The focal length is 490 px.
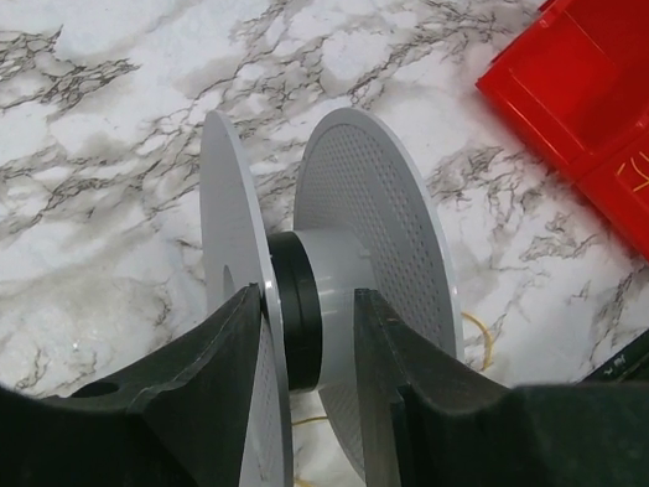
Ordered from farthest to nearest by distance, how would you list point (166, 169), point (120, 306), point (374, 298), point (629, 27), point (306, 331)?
point (629, 27) > point (166, 169) > point (120, 306) > point (306, 331) > point (374, 298)

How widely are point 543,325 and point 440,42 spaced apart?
0.264 m

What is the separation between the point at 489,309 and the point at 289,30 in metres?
0.281

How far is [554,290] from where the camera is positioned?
416 mm

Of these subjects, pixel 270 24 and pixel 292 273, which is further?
pixel 270 24

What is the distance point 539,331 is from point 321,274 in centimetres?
27.2

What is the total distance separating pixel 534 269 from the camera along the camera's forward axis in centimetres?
41.4

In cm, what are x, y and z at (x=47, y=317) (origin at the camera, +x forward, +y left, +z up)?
(30.7, 17.5, -4.7)

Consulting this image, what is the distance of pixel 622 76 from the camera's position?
48.2cm

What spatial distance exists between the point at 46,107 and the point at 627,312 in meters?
0.501

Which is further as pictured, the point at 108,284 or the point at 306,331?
the point at 108,284

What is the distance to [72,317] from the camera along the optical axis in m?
0.311

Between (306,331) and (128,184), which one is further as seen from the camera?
(128,184)

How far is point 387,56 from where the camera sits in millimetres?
415

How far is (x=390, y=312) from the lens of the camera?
0.391 ft

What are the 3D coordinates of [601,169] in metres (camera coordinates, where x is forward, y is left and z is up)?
(0.396, -0.230, 0.062)

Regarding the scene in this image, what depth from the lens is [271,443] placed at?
0.162 m

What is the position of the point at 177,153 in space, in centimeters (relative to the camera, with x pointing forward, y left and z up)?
(35.0, 10.6, 6.5)

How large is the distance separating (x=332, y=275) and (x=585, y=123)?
376 millimetres

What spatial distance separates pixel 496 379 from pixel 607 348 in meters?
0.118

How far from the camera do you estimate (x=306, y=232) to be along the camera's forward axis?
22.8 centimetres

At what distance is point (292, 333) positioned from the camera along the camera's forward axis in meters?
0.205

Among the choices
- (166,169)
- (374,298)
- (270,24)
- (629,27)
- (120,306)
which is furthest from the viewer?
(629,27)
